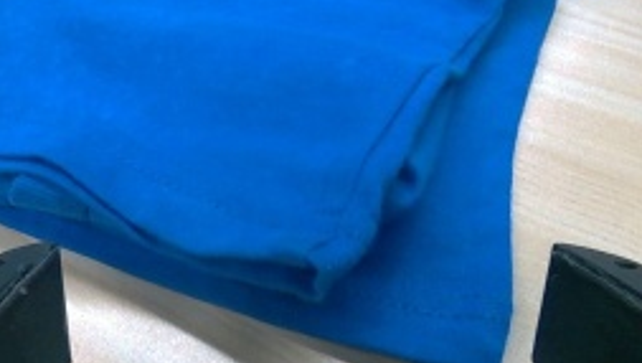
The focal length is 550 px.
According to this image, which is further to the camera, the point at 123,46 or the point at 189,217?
the point at 123,46

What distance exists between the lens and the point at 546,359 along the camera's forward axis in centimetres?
9.0

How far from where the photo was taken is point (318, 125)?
0.425 ft

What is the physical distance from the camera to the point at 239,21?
0.156 meters

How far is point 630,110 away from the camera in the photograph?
0.574 feet

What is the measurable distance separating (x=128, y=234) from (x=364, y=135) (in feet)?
0.184

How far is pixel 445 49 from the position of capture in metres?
0.162

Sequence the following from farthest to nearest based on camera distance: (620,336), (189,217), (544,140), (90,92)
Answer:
(544,140), (90,92), (189,217), (620,336)

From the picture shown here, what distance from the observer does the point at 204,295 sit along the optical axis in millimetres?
122

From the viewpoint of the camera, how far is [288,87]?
0.137 m

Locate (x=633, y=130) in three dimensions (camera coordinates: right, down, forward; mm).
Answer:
(87, -14, 169)

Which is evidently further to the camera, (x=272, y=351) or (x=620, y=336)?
(x=272, y=351)

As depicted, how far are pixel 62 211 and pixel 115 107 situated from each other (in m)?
0.029

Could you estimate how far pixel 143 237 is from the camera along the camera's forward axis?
0.111 metres

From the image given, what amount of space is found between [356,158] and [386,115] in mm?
15

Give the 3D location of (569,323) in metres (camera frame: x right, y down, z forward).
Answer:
(0.036, 0.021, 0.085)

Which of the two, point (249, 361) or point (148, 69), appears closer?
point (249, 361)

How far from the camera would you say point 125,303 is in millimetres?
121

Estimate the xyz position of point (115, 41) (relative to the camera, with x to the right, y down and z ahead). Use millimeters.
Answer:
(-55, -37, 145)

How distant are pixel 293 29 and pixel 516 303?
0.296 ft

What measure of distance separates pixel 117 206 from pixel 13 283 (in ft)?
0.152

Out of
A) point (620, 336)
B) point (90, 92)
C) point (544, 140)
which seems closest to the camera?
point (620, 336)

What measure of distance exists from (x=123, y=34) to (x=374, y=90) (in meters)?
0.069
